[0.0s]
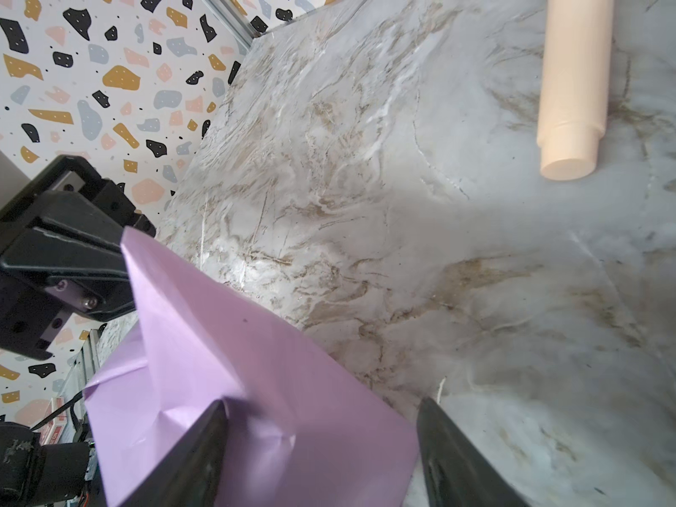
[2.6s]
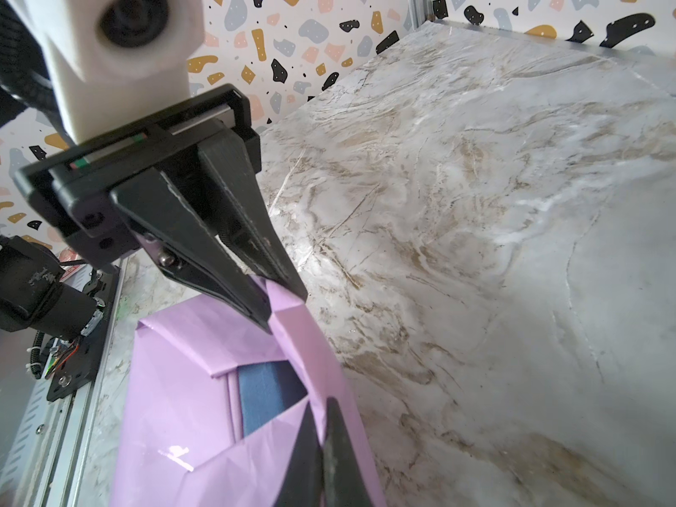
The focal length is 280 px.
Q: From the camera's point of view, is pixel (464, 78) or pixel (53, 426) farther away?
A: pixel (464, 78)
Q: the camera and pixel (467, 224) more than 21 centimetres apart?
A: yes
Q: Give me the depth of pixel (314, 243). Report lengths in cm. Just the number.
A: 34.0
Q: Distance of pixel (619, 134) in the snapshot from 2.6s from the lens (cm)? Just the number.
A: 27.9
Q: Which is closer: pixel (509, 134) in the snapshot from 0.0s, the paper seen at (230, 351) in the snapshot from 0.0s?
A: paper seen at (230, 351) in the snapshot from 0.0s
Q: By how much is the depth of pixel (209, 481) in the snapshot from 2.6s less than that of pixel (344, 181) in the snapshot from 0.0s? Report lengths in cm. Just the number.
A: 20.1
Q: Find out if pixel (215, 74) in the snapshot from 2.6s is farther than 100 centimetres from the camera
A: no
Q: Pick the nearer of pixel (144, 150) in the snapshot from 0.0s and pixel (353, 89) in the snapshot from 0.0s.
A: pixel (353, 89) in the snapshot from 0.0s
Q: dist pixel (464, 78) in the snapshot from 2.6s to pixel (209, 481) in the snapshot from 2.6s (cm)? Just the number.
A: 50.5
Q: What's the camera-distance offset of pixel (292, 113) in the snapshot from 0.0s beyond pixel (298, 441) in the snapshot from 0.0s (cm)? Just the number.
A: 32.5
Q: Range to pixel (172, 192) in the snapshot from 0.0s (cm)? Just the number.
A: 64.9
